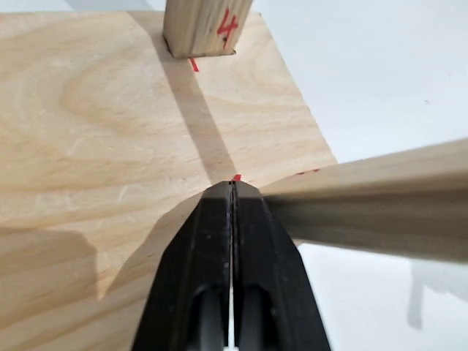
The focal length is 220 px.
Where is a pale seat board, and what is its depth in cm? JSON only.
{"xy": [95, 123], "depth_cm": 10.1}
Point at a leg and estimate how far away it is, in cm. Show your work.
Position in the image: (206, 26)
Edges: (163, 29), (242, 29)
Apparent span = 242 − 163 = 79 px
Real span ≈ 4.7 cm
Distance = focal length × real span ÷ apparent span = 220 × 4.7 ÷ 79 = 13.1 cm
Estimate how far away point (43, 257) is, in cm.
8.0
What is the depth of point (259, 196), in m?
0.078
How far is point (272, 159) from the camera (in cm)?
13.7
